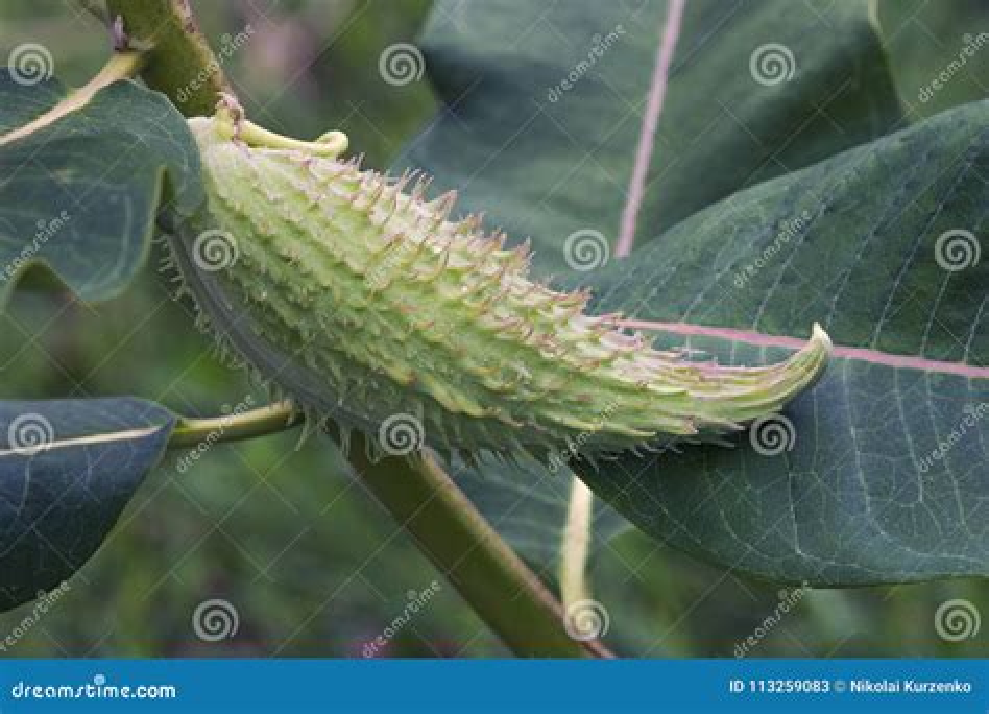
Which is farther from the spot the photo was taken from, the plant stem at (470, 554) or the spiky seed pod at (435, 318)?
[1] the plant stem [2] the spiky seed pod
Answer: 1
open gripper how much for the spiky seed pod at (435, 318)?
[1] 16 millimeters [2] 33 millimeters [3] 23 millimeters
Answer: 2
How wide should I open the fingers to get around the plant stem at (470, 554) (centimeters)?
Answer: 1.1 centimeters
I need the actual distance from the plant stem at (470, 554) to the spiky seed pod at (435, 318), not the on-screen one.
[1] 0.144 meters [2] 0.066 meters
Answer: 2
